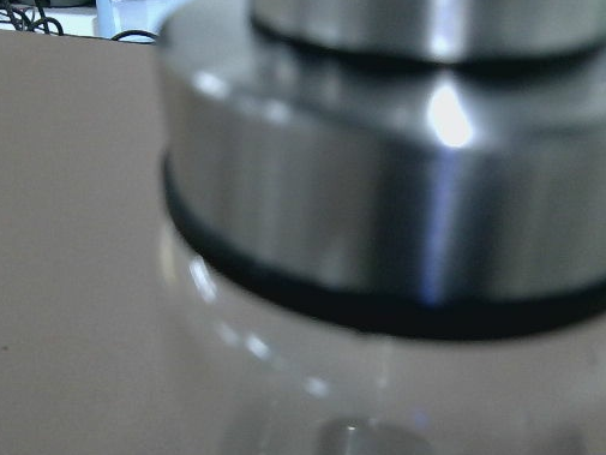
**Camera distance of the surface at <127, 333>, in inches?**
Close to 10.4in.

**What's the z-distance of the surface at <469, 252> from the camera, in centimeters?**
Its depth is about 31.1cm.

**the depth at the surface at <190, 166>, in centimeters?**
35.1cm.

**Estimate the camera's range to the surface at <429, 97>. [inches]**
Estimated at 13.8in.

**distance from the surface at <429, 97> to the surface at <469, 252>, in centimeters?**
I'd say 10.5cm.

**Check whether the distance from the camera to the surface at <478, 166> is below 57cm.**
yep

